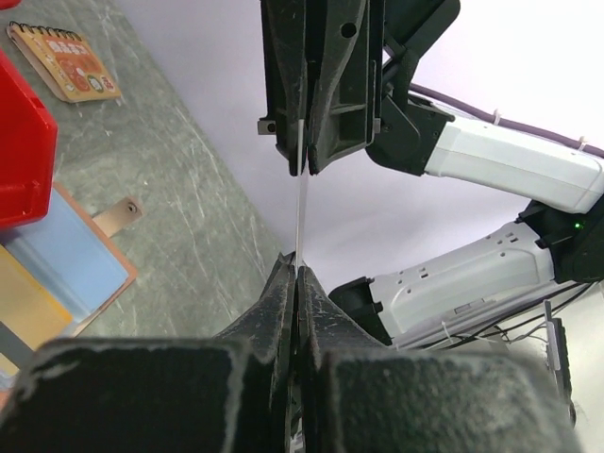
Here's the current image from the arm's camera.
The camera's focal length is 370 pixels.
Q: From where this photo was taken, how far away is pixel column 293, row 16 (inches)? Roughly is fine. Digits only.
A: 8
Q: How much farther away does pixel column 76, row 197 sit than pixel column 62, row 329 (inches)? Roughly is fine. Digits only.
A: 3
Q: is pixel column 540, row 51 behind pixel column 120, row 344 depth-wise
Reply YES or NO.
A: YES.
Q: Which is at less depth: pixel column 383, row 262 or pixel column 213, row 439?
A: pixel column 213, row 439
